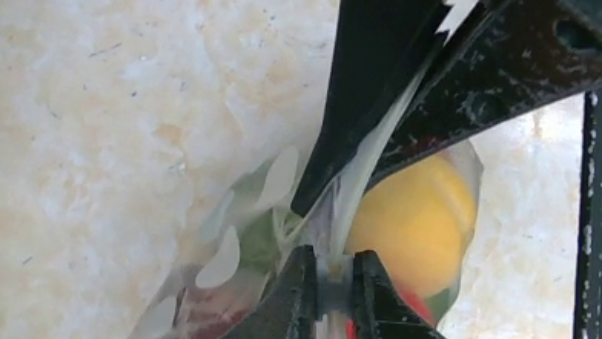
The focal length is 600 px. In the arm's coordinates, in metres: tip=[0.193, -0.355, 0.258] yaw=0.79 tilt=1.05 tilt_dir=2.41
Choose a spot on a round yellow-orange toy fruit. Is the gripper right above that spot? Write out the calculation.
Round yellow-orange toy fruit: pixel (416, 218)
Going straight down, the gripper lands at: (338, 266)
Gap right in the picture ≈ 0.022 m
Gap up in the picture ≈ 0.020 m
Picture right, in the arm's axes = (cos(yaw), sin(yaw)) = (cos(0.79), sin(0.79)) = (0.704, 0.710)
Picture up, in the arm's axes = (-sin(yaw), cos(yaw)) = (-0.710, 0.704)
Move = gap right × picture right + gap up × picture up = 0.022 × (0.704, 0.710) + 0.020 × (-0.710, 0.704) = (0.001, 0.030) m
New position = tip + move = (0.193, -0.355) + (0.001, 0.030) = (0.194, -0.325) m
Distance to move = √(0.001² + 0.030²) = 0.030 m
Lined up (within 0.02 m)? 0.030 ≥ 0.02, so no
